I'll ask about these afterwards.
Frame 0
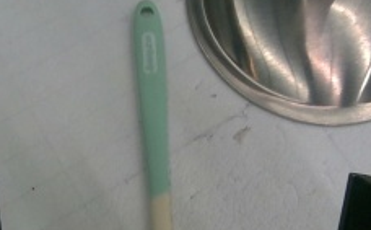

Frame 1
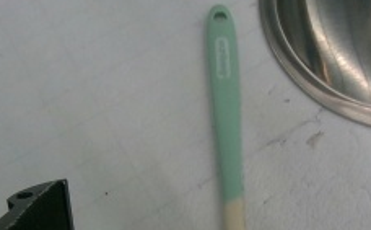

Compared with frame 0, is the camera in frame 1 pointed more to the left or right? left
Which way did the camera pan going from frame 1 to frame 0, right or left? right
